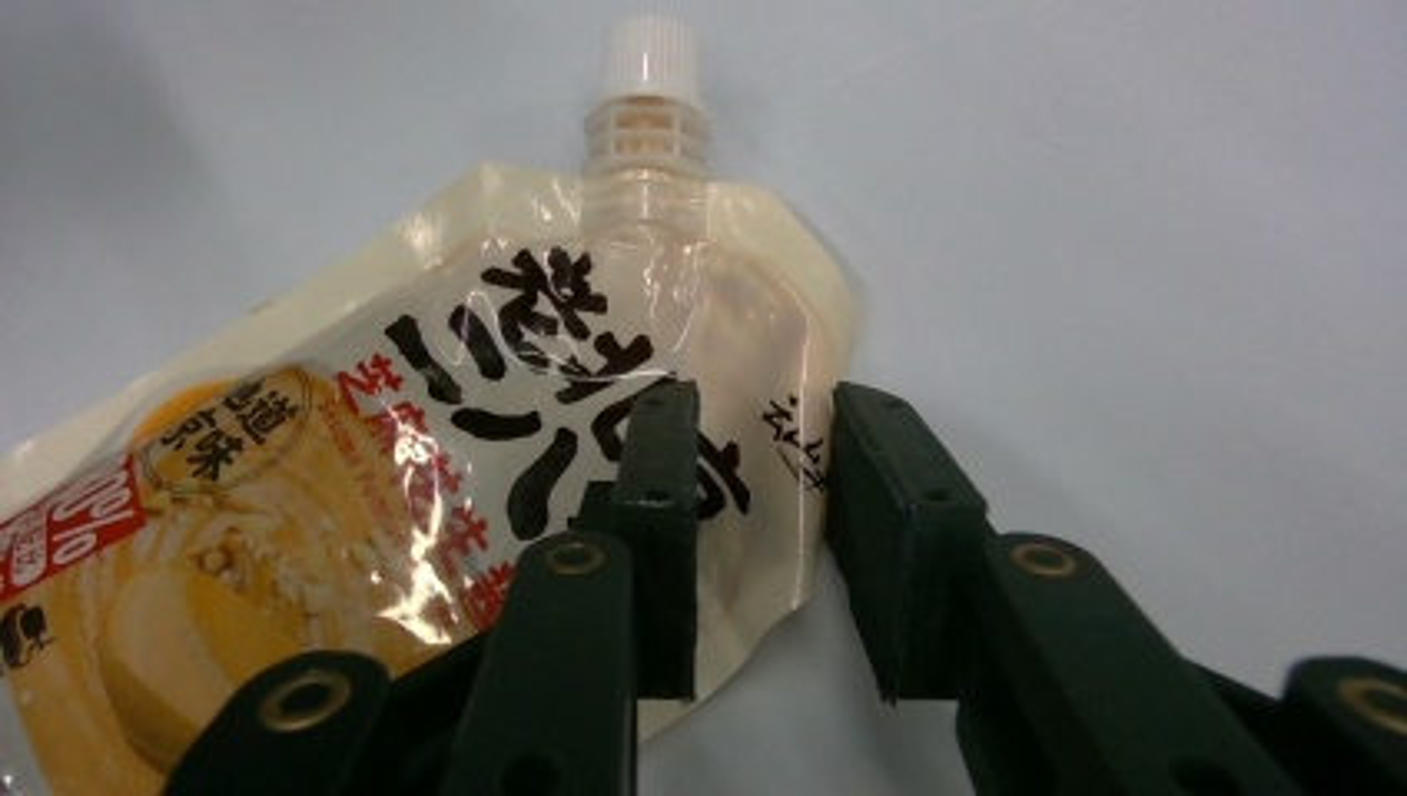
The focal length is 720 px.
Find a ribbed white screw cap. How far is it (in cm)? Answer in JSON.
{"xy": [652, 48], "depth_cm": 12.0}
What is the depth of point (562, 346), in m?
0.12
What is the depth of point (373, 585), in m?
0.10
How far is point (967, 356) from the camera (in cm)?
11.9
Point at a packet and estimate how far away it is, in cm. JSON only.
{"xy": [290, 505], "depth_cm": 9.9}
